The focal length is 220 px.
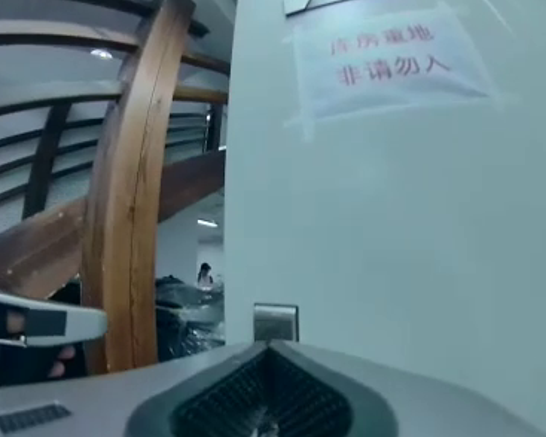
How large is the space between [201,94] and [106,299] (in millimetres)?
885

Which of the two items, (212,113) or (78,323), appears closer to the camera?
(78,323)

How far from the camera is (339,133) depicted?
0.318 meters

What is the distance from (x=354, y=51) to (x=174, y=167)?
0.756m

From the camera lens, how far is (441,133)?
0.260 meters

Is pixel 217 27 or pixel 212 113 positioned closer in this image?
pixel 217 27

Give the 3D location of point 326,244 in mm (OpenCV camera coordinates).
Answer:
(72, 35, 298)

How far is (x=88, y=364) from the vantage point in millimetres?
419

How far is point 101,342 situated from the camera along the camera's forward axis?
397 mm

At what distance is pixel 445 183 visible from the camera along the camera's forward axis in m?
0.249

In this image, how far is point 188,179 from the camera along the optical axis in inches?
36.37

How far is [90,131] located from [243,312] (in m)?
2.149

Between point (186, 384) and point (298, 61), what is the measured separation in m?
0.473

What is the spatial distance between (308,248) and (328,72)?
0.300 m

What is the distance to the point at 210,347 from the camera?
885 mm

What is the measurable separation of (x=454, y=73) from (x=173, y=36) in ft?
2.883

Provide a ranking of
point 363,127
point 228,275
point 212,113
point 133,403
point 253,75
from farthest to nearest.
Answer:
point 212,113
point 253,75
point 228,275
point 363,127
point 133,403

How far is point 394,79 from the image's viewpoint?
0.297 meters

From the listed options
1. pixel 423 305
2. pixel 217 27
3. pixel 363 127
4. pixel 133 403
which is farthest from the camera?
pixel 217 27

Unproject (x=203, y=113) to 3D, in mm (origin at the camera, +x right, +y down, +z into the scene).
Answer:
(-1041, -1577, 3131)

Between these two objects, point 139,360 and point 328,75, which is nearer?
point 328,75

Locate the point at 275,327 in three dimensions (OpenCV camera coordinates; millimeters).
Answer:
(4, 155, 299)

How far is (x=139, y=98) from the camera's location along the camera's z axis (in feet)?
1.780
